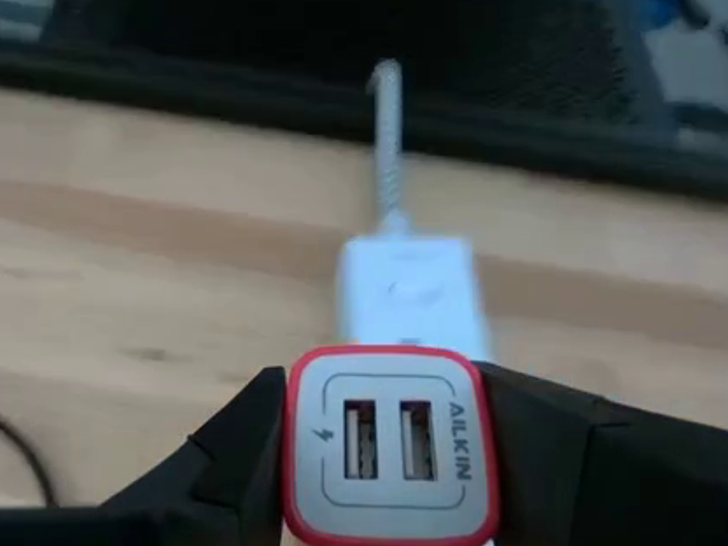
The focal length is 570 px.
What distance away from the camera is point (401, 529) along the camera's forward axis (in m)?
0.080

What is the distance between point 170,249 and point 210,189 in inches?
1.44

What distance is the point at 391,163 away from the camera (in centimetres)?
27.4

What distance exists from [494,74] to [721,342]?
14.73 inches

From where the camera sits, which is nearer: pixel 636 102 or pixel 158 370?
pixel 158 370

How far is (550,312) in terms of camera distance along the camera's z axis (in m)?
0.254

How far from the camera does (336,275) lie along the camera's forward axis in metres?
0.246

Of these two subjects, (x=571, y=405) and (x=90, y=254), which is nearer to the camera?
(x=571, y=405)

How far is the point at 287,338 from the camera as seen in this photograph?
22.8cm

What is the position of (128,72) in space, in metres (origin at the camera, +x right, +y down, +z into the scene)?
(-0.115, -0.098, 0.269)

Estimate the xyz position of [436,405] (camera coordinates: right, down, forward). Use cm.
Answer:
(1.1, 2.1, 8.9)

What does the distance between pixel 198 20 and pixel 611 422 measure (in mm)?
574

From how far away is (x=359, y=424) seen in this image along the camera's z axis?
8.9 cm

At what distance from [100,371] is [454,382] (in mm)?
165

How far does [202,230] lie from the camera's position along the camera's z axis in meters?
0.248

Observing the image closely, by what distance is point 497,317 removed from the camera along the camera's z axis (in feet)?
0.815

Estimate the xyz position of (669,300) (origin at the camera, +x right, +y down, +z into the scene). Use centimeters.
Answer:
(13.6, 1.2, 26.8)

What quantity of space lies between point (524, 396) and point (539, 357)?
166 mm

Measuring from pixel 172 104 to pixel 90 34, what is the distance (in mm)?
320

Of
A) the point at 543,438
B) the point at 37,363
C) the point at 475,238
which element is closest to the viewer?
the point at 543,438

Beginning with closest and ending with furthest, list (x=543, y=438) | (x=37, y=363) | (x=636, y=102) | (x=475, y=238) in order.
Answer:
(x=543, y=438) < (x=37, y=363) < (x=475, y=238) < (x=636, y=102)

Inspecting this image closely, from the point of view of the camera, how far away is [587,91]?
568 mm

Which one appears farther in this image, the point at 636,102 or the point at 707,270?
the point at 636,102
